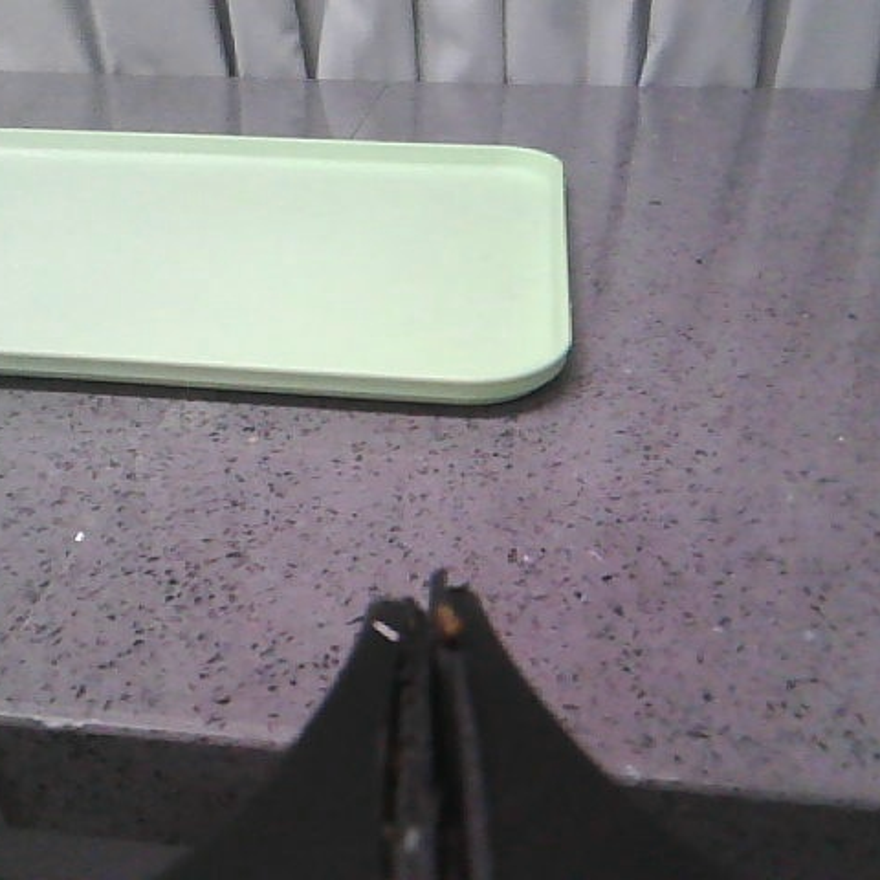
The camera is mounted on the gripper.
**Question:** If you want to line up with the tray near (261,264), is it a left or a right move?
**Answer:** left

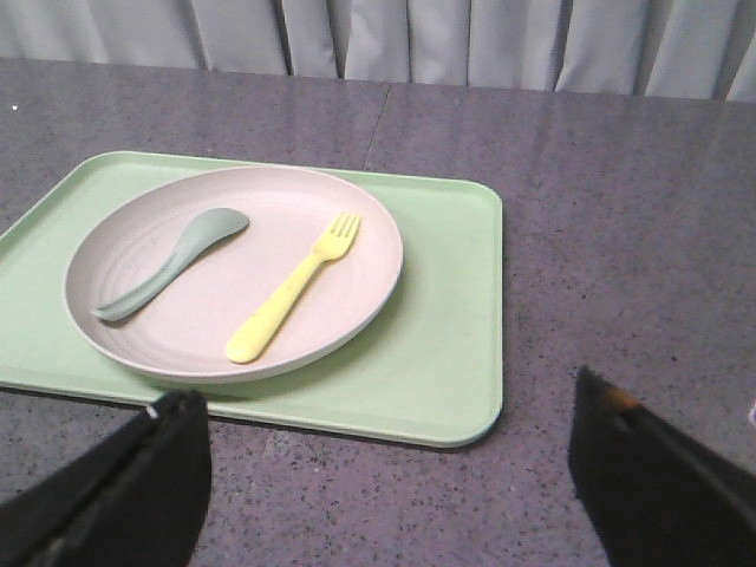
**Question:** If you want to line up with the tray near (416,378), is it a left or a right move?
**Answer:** right

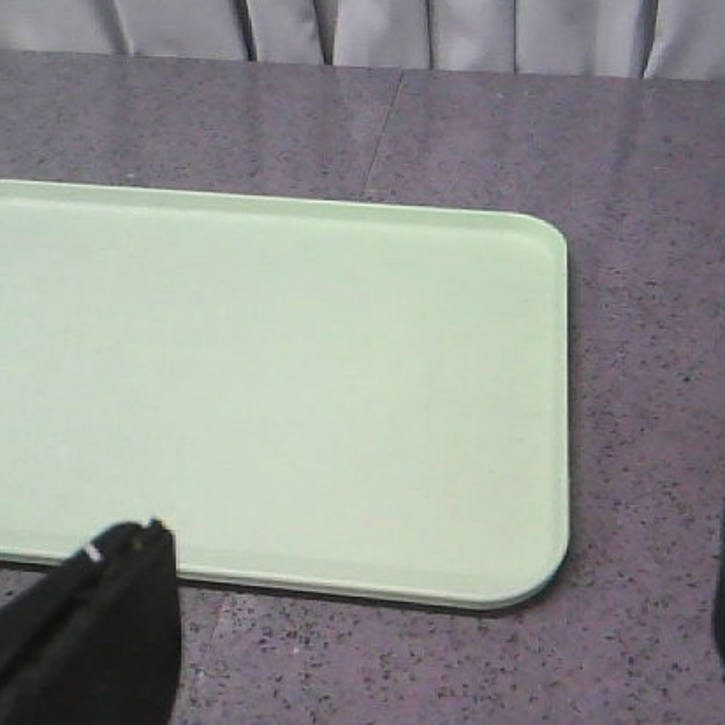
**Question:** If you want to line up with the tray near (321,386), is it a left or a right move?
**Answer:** left

